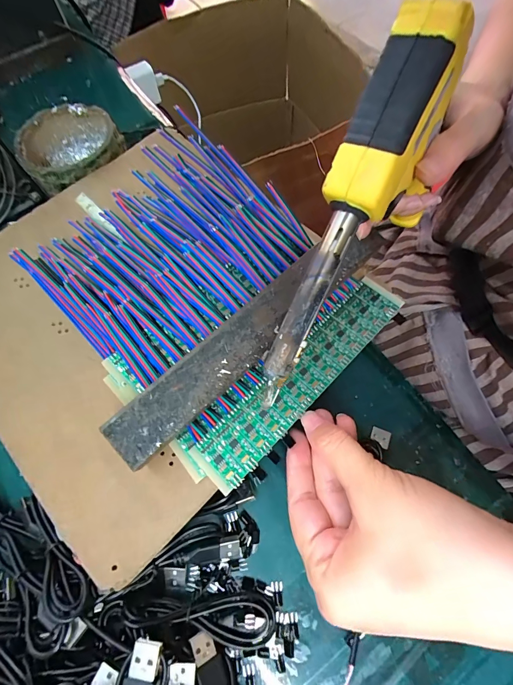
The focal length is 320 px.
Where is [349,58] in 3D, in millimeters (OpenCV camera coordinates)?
(312, -959, 1092)

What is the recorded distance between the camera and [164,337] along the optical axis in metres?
0.21

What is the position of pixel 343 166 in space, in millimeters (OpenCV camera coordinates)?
(38, -77, 141)

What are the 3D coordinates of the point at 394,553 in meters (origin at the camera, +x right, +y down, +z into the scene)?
(0.053, 0.081, 0.125)

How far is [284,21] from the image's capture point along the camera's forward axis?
2.805 feet

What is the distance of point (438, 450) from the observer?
0.22 m

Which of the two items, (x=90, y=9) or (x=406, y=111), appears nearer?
(x=406, y=111)

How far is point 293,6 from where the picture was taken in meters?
0.81

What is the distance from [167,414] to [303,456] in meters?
0.08

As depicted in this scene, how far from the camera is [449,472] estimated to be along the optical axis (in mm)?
212

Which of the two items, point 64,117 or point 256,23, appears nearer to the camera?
point 64,117

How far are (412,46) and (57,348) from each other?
0.25 meters

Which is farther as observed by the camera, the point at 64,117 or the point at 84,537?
the point at 64,117

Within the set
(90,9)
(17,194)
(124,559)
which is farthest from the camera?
(90,9)

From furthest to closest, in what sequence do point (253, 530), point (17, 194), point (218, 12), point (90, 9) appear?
1. point (218, 12)
2. point (90, 9)
3. point (17, 194)
4. point (253, 530)

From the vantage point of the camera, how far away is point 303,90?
1.04m

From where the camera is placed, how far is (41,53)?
35.0 centimetres

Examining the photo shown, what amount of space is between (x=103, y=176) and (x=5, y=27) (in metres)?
0.21

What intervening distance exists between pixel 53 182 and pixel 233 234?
17.2 centimetres

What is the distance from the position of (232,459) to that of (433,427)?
142 mm

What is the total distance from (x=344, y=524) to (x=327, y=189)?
16.0 centimetres

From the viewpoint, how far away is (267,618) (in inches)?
7.14

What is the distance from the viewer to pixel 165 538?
0.18 m
